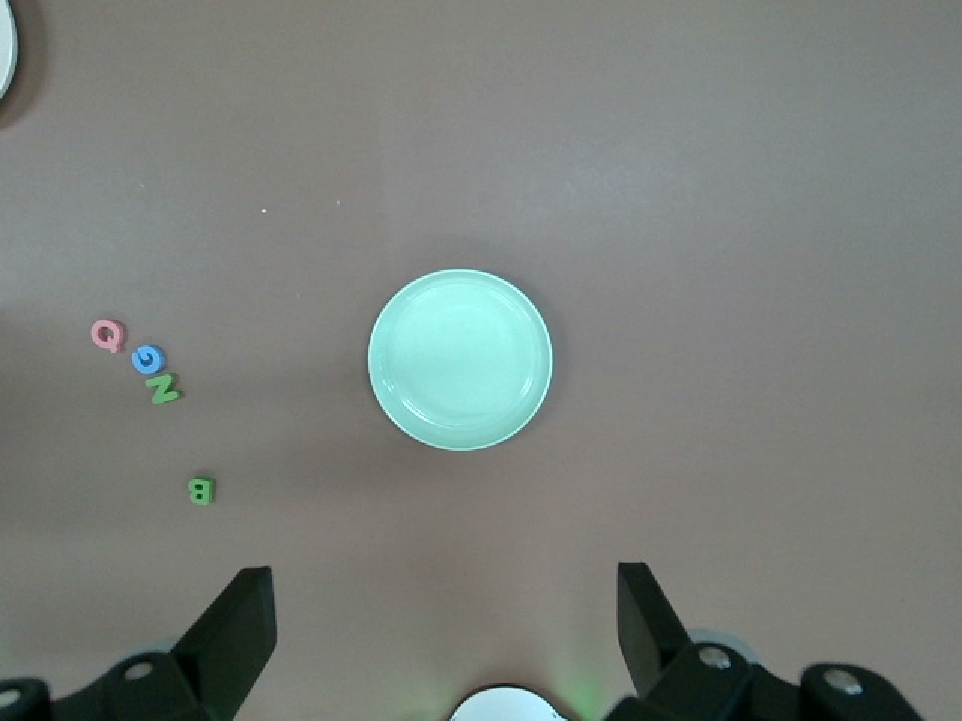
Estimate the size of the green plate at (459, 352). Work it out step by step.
Physical span ≈ 19.7 cm
Opposite edges: (369, 359), (550, 359)
Span in the image = 550 - 369 = 181 px
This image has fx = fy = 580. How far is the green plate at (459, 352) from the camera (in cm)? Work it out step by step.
Distance from the camera = focal length · physical span / span in the image = 580 · 19.7 / 181 = 63.1 cm
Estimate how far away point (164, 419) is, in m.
0.668
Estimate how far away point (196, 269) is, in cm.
63.8
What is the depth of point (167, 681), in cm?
10.0
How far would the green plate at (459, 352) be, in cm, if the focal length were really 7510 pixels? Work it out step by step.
Distance from the camera = focal length · physical span / span in the image = 7510 · 19.7 / 181 = 817.4 cm
